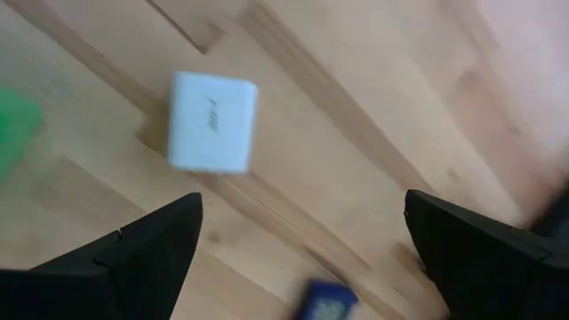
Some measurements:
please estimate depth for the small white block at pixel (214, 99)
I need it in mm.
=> about 134 millimetres
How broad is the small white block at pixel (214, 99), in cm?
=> about 3.8 centimetres
